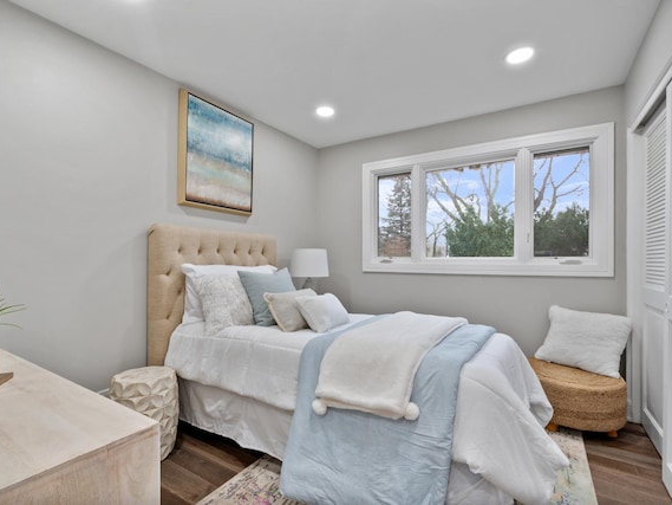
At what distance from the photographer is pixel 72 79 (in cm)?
210

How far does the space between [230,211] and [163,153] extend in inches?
28.1

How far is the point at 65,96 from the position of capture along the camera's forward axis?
2.07 m

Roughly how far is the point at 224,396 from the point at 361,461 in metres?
1.05

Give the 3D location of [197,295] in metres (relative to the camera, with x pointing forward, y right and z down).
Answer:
(2.50, -0.99, 0.30)

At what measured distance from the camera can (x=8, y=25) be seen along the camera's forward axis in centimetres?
185

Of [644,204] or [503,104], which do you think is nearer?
[644,204]

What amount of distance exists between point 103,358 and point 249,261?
131cm

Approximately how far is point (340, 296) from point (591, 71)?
9.65 ft

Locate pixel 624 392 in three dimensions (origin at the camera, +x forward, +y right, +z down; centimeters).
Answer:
(226, 184, 89)

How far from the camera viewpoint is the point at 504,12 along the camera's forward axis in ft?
6.38

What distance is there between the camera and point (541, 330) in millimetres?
2978

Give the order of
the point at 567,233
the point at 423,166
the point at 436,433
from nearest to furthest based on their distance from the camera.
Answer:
the point at 436,433 < the point at 567,233 < the point at 423,166

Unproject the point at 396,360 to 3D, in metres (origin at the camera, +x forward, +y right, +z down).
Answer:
(1.66, 0.28, 0.51)

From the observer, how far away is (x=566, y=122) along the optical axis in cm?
290

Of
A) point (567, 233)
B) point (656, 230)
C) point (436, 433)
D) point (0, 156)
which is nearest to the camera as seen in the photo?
point (436, 433)

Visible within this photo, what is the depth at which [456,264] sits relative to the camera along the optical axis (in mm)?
3364

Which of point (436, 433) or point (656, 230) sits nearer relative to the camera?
point (436, 433)

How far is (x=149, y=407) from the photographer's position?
1980mm

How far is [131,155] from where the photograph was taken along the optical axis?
2398 millimetres

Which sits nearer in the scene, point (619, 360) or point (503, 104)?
point (619, 360)

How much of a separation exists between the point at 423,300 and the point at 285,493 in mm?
2265

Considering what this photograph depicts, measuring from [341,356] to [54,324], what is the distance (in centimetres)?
165
